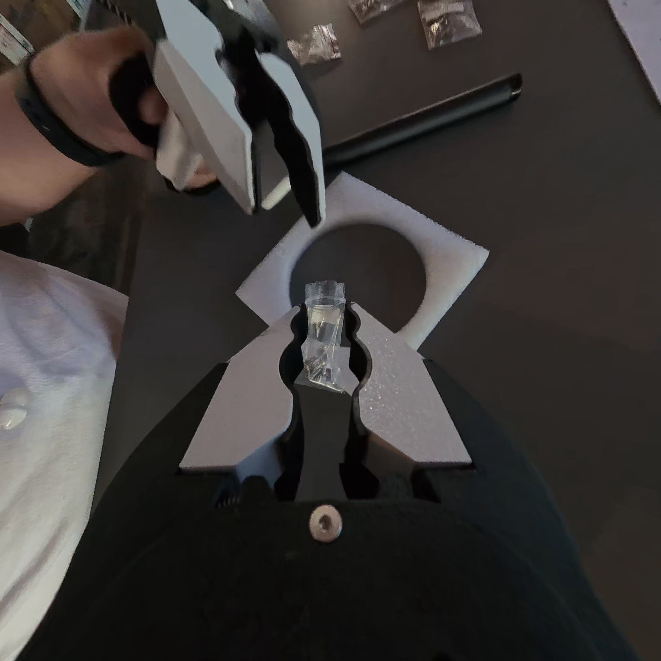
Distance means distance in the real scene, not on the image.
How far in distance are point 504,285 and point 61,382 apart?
0.950 ft

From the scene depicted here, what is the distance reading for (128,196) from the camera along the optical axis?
1.773 metres

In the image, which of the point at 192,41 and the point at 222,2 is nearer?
the point at 192,41

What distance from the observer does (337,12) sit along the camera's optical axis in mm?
260

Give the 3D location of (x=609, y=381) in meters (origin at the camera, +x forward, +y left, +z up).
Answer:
(0.147, -0.148, -0.027)

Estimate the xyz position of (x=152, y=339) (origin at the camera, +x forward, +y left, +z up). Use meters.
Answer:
(0.207, 0.133, -0.007)

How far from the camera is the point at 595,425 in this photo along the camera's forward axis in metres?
0.143

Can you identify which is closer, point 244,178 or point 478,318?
point 244,178

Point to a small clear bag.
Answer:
[323,343]

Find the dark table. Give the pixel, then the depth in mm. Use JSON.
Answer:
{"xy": [536, 322], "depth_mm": 161}

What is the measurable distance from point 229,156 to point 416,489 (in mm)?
121

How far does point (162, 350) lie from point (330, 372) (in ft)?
0.444

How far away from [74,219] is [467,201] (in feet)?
8.138

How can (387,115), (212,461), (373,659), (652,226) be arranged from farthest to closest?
(387,115) → (652,226) → (212,461) → (373,659)

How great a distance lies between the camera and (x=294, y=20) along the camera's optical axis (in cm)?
26.8

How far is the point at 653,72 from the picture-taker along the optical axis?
0.186 metres

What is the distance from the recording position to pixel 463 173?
0.635 ft

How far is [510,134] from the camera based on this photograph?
0.194 meters

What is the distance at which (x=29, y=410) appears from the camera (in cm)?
16.7

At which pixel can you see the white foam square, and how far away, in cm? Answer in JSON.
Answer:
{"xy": [450, 250], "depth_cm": 17.0}

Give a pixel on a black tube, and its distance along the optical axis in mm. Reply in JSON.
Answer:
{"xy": [429, 118], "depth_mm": 196}
